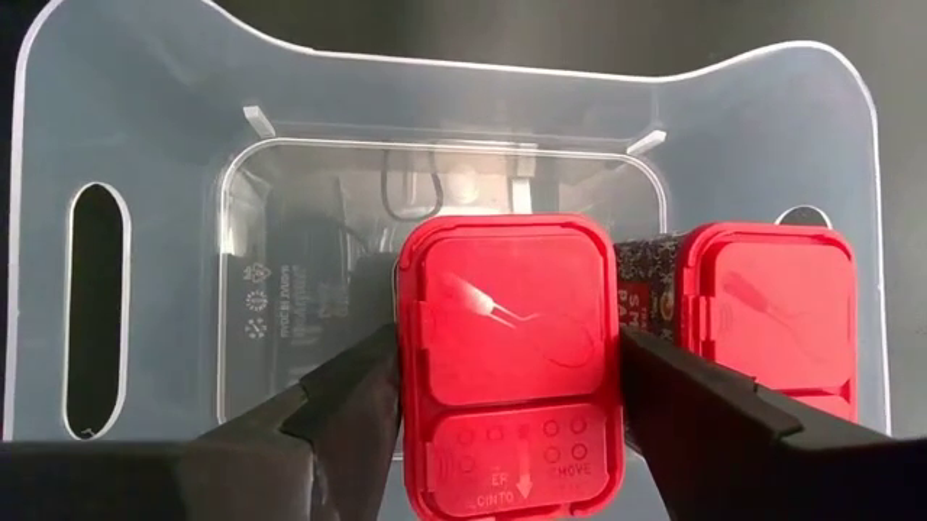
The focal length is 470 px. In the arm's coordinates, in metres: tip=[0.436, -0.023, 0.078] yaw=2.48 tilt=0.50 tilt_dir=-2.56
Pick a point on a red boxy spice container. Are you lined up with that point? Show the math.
Red boxy spice container: at (507, 280)
Going straight down, the gripper lands at: (515, 342)
Gap right in the image ≈ -0.006 m
Gap up in the image ≈ 0.013 m
Image right, in the arm's axes = (cos(yaw), sin(yaw)) = (cos(2.48), sin(2.48)) = (-0.789, 0.614)
Image up, in the arm's axes = (-sin(yaw), cos(yaw)) = (-0.614, -0.789)
Move = gap right × image right + gap up × image up = -0.006 × (-0.789, 0.614) + 0.013 × (-0.614, -0.789) = (-0.003, -0.014) m
Goal = tip + move = (0.436, -0.023) + (-0.003, -0.014) = (0.433, -0.037) m
Length of the move = √((-0.003)² + (-0.014)²) = 0.014 m
Lined up (within 0.02 m)? 0.014 < 0.02, so yes
